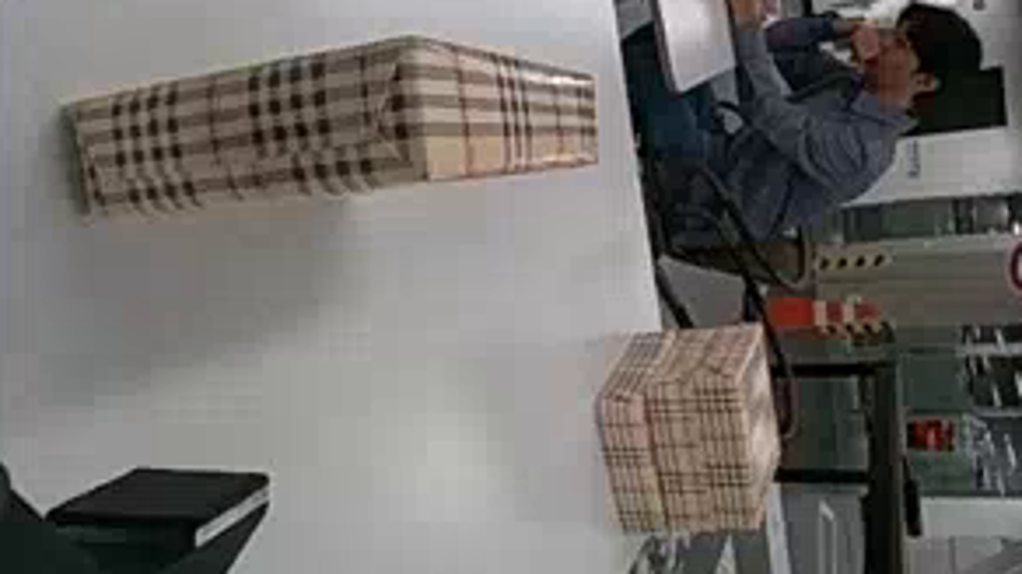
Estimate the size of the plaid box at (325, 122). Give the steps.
Physical size: about 13.9 cm
Edges: (79, 152), (593, 90)
Apparent size = sqrt((593 - 79)^2 + (152 - 90)^2) = 518 px
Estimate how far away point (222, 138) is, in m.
0.171
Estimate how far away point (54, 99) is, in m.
0.187
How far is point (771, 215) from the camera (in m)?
1.774
